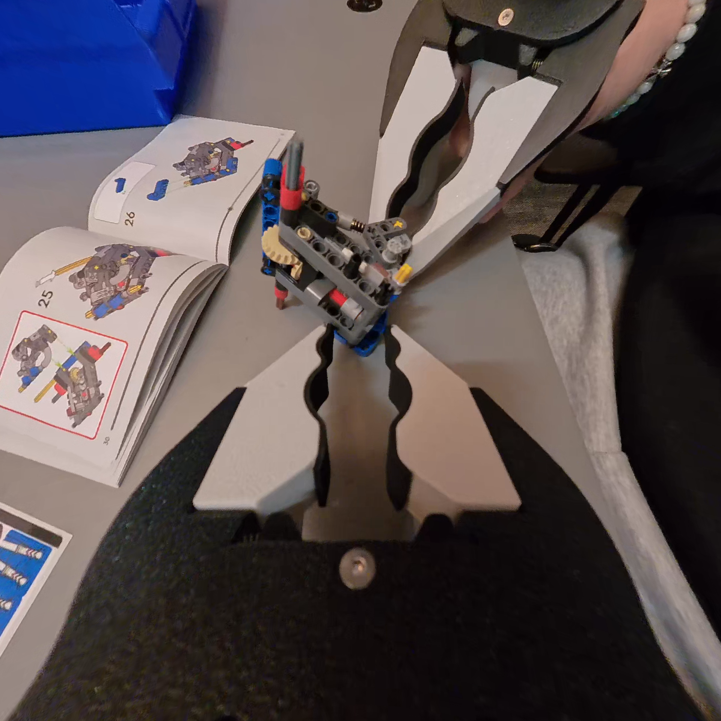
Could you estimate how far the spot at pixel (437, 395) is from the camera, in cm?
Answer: ~9.3 centimeters
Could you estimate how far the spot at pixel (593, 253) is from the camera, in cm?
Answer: ~25.2 centimeters
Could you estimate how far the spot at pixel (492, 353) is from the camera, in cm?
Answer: ~17.1 centimeters
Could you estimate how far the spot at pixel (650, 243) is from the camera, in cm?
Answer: ~22.4 centimeters
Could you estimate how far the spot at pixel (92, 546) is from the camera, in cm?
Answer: ~14.2 centimeters
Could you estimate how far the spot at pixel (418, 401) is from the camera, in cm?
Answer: ~9.0 centimeters
